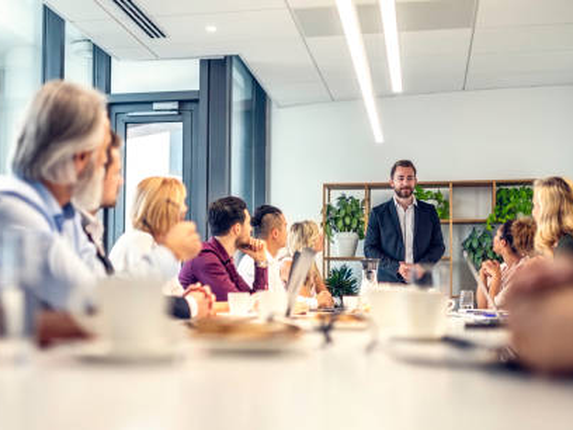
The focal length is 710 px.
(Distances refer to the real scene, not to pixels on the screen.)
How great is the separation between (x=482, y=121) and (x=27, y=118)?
6607mm

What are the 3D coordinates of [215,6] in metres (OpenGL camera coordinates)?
(-0.50, 1.46, -4.96)

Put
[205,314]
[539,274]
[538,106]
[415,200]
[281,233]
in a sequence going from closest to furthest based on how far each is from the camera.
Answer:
[539,274], [205,314], [281,233], [415,200], [538,106]

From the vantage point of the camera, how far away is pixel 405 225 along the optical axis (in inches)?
242

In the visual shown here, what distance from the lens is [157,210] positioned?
9.85 feet

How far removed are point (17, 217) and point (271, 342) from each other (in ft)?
2.53

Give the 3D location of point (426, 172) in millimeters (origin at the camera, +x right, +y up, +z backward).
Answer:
(1520, 467, -7760)

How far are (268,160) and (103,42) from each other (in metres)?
2.74

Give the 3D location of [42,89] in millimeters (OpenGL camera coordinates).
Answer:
(-585, 302, -1679)

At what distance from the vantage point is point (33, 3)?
16.6 ft

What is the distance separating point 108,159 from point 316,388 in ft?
5.28

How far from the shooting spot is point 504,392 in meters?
0.74

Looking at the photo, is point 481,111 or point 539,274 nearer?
point 539,274

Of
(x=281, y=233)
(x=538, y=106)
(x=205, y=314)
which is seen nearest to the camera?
(x=205, y=314)

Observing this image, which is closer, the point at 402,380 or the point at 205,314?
the point at 402,380

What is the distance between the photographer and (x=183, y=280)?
3.50 meters

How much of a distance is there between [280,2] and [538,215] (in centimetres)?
229

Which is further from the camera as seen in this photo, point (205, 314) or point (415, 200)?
point (415, 200)

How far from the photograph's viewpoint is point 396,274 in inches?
235

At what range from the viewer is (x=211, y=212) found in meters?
3.81

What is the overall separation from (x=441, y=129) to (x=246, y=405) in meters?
7.36

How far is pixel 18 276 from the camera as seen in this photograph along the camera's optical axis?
2.51ft

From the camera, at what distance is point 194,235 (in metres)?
2.54
